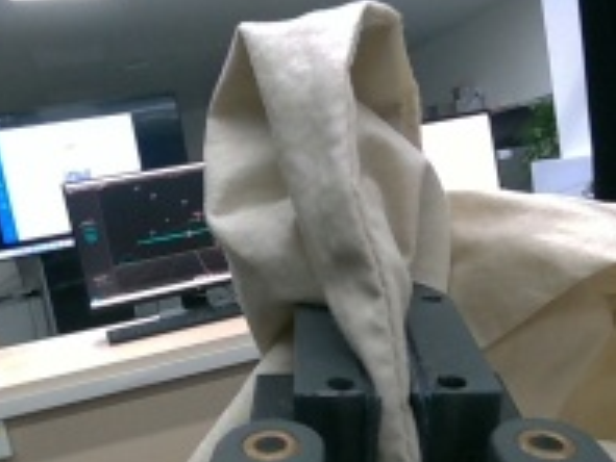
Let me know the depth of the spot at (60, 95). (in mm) About 5965 mm.
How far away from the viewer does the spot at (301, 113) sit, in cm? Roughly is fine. Approximately 11 cm.
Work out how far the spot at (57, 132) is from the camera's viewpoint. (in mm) 5263 mm from the camera.
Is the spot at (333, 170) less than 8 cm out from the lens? no
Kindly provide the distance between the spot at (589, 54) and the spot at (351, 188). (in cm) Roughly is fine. Estimated: 154 cm.
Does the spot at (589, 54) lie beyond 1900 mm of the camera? no
